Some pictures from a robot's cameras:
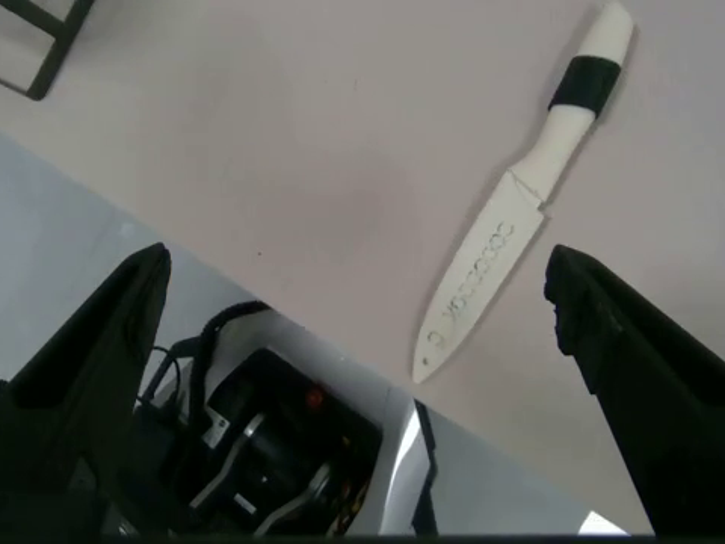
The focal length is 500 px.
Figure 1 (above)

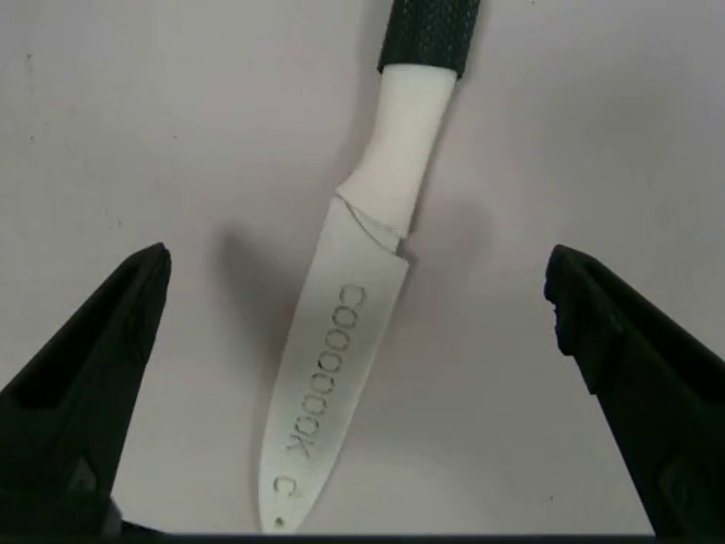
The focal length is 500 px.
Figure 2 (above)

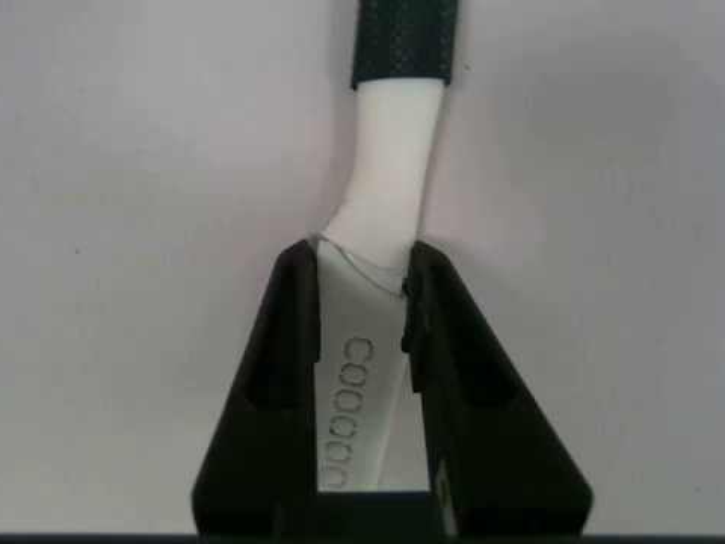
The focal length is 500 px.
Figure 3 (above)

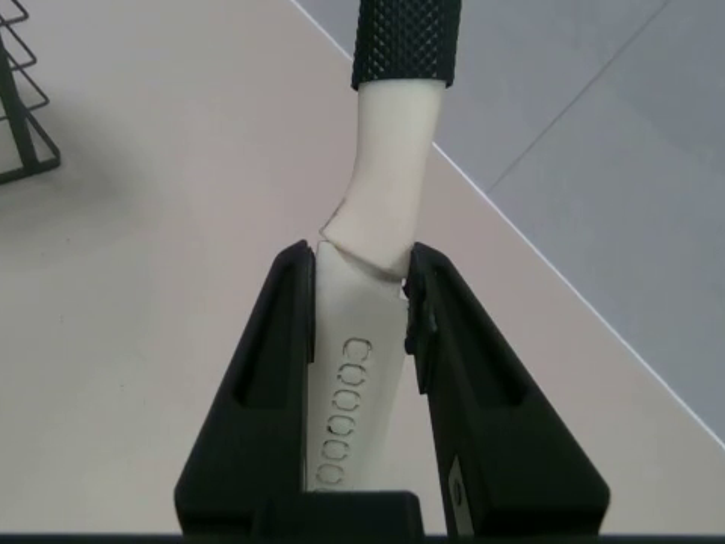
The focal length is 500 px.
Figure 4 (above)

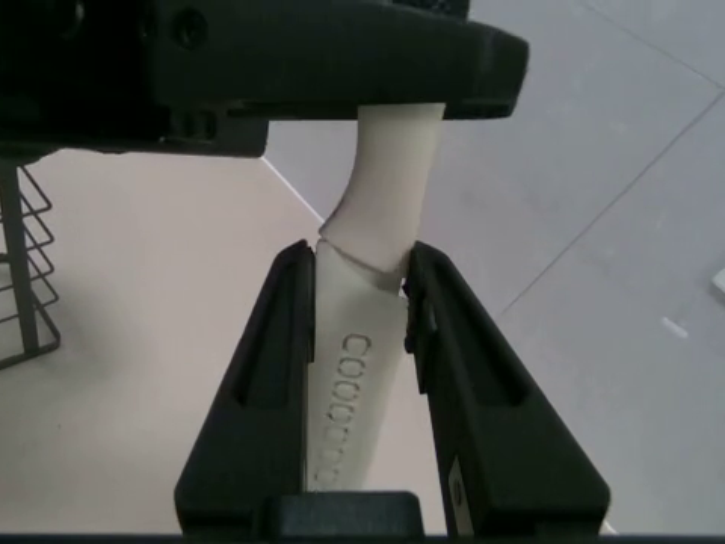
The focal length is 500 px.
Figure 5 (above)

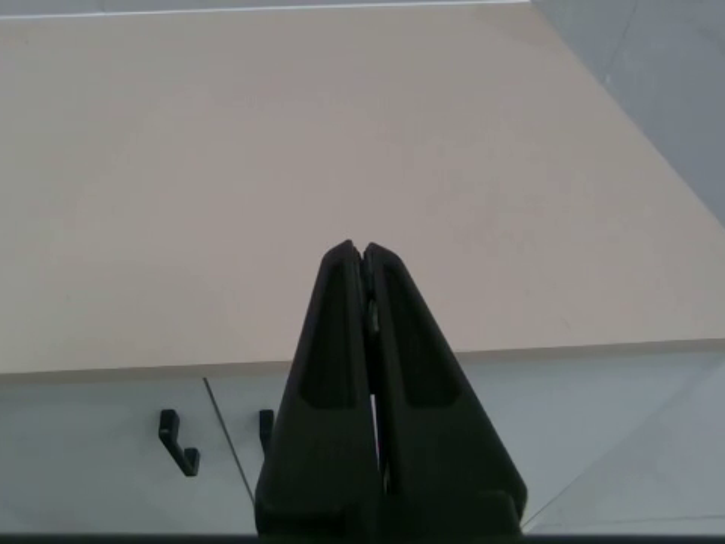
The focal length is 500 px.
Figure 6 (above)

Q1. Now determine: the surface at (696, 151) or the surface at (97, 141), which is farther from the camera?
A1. the surface at (696, 151)

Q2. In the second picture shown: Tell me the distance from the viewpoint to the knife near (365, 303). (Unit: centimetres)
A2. 15.6 cm

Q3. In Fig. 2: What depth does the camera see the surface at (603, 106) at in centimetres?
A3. 15.6 cm

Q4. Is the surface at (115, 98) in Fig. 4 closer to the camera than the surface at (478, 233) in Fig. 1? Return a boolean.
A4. false

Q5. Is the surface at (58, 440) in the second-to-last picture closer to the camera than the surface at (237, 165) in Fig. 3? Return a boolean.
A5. false

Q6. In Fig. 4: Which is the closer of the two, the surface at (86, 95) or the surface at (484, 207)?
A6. the surface at (86, 95)

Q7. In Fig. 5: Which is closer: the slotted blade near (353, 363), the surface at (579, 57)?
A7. the slotted blade near (353, 363)

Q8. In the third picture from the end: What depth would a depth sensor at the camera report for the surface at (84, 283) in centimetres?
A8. 34.8 cm

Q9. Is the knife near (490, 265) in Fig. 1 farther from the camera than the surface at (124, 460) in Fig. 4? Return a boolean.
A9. false

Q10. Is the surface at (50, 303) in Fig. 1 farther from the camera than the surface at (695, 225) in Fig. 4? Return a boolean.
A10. true

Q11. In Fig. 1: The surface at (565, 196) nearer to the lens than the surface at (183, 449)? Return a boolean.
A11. true

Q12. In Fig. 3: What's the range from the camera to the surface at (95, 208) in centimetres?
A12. 12.1 cm

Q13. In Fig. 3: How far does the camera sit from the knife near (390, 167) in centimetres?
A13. 11.8 cm

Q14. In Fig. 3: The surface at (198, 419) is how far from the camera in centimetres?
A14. 13.3 cm

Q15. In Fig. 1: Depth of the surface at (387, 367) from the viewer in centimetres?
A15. 26.0 cm

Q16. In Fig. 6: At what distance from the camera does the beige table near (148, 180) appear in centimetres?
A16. 43.8 cm

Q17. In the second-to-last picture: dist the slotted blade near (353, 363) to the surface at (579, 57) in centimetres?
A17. 41.5 cm

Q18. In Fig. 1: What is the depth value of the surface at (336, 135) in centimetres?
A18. 27.7 cm

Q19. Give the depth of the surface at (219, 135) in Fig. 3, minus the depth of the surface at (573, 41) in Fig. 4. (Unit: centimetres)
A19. -33.0 cm

